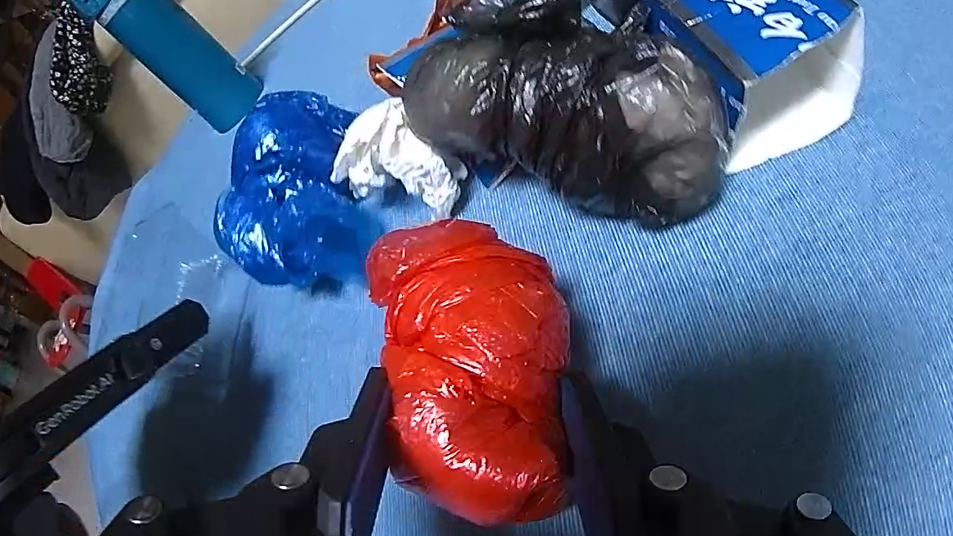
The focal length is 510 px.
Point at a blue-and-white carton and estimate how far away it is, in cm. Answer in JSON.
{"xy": [758, 30], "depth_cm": 12.4}
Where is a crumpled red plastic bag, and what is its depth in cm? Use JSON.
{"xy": [474, 365], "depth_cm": 10.4}
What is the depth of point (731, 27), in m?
0.129
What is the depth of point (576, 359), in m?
0.146
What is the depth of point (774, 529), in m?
0.062
